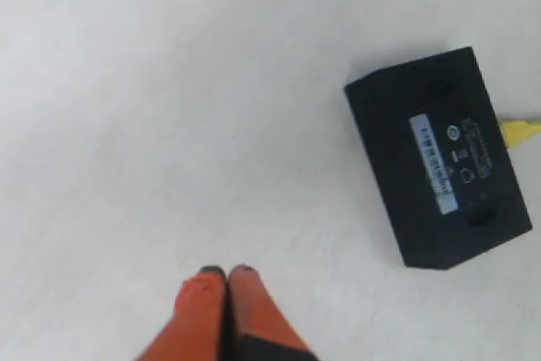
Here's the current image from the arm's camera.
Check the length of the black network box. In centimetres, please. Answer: 8.0 centimetres
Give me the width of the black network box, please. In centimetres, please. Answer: 5.3 centimetres
